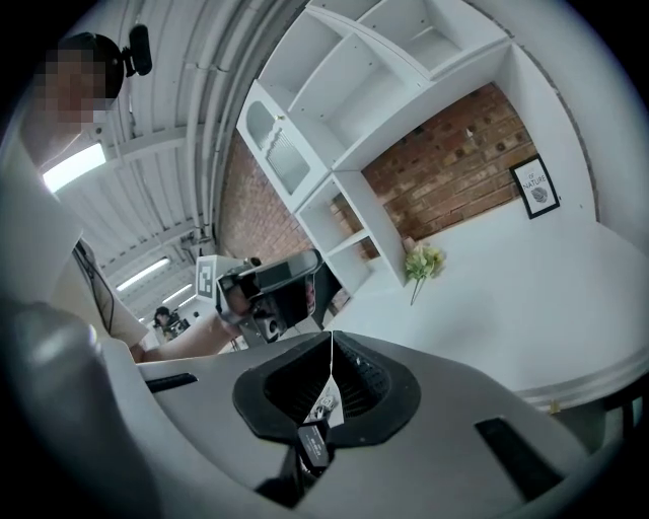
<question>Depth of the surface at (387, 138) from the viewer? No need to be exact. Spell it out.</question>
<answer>four hundred twenty-nine millimetres</answer>
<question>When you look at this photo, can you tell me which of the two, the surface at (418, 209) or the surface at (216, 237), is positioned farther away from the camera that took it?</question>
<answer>the surface at (216, 237)</answer>
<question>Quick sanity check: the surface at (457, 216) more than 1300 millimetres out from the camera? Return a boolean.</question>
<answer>false</answer>
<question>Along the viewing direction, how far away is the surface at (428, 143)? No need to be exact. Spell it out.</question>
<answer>four hundred seventy-four millimetres</answer>
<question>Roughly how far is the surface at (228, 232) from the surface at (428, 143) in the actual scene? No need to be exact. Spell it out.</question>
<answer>two thousand seven hundred forty-three millimetres</answer>
